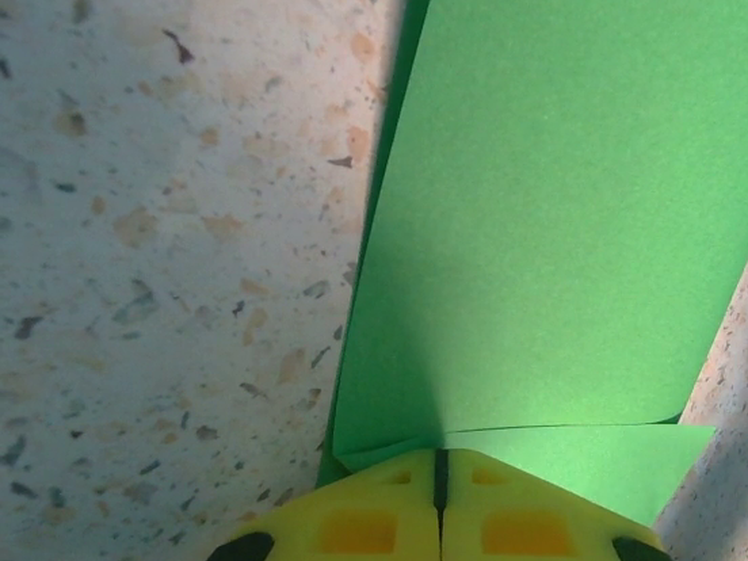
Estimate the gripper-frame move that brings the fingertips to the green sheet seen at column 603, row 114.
2.7 centimeters to the right; 5.8 centimeters up; 2.5 centimeters forward

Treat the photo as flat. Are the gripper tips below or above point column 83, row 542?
above

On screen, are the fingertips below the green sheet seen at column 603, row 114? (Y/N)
Y

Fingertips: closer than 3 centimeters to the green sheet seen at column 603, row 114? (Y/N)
N

